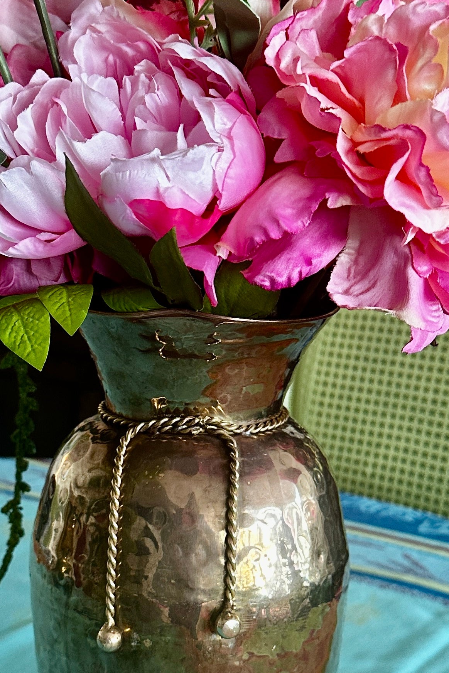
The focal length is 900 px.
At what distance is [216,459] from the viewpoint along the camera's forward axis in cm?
39

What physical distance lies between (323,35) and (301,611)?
9.3 inches

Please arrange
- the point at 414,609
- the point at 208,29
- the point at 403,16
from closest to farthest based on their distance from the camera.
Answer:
the point at 403,16 → the point at 208,29 → the point at 414,609

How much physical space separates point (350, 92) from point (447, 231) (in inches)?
2.3

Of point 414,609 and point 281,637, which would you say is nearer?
point 281,637

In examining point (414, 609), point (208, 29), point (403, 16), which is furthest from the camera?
point (414, 609)

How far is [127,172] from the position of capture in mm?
304

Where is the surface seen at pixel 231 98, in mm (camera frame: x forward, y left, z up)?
(320, -2, 85)

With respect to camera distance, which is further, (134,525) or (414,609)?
(414,609)

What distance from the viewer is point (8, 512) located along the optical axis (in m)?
0.49

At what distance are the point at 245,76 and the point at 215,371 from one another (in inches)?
4.8

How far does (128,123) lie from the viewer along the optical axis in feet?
1.08

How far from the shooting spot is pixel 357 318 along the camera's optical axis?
116 centimetres

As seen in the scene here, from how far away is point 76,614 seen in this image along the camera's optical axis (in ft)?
1.27

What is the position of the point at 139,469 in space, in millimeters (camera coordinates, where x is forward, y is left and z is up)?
(381, 36, -55)

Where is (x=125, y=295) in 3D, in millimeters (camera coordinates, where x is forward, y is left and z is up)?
(351, 39, 16)

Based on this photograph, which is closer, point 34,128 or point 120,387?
point 34,128

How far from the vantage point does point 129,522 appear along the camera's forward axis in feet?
1.24

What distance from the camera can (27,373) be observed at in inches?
18.5

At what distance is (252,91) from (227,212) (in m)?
0.05

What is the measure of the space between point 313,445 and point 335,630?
83 mm

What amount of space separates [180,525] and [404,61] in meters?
0.20

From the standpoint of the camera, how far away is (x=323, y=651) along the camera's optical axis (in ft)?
1.34
